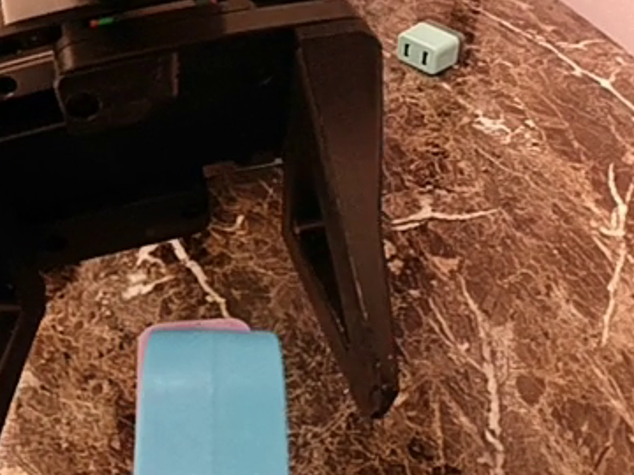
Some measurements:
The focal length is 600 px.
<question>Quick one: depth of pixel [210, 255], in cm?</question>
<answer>32.2 cm</answer>
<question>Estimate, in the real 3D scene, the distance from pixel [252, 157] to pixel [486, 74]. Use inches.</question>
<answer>14.9 in</answer>
